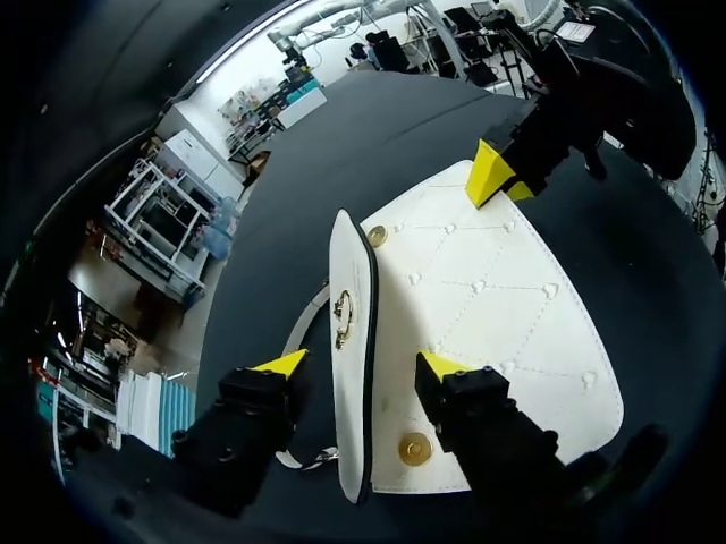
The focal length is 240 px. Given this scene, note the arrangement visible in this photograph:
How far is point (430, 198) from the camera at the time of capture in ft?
0.548

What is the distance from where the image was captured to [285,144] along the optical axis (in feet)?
2.974

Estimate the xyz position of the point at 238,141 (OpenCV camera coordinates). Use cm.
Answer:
(-284.7, -295.1, 440.2)

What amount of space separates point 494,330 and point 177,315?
406.7 centimetres

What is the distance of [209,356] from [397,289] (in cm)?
35.5

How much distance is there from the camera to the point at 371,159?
1.242 ft

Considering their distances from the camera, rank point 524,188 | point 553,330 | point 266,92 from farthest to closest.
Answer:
point 266,92
point 524,188
point 553,330

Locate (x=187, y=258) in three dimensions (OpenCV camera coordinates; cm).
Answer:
(-271.6, -16.5, 300.4)

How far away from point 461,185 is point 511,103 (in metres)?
0.314

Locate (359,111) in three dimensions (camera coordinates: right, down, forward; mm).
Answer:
(-12, -485, 623)

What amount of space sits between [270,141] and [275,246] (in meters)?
5.461

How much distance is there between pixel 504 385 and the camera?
68mm

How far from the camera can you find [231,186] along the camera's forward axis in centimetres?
425.4

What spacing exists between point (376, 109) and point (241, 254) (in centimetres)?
51.1

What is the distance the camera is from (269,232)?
1.420 ft

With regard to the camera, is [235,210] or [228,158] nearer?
[235,210]

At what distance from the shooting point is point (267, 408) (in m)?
0.066

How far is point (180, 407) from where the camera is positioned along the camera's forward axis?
990 millimetres

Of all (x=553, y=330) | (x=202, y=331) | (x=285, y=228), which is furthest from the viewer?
(x=202, y=331)

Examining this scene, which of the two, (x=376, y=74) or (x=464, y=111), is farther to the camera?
(x=376, y=74)

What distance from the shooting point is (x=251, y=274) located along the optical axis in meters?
0.379

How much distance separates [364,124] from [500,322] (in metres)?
0.573

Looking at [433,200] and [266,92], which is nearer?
[433,200]
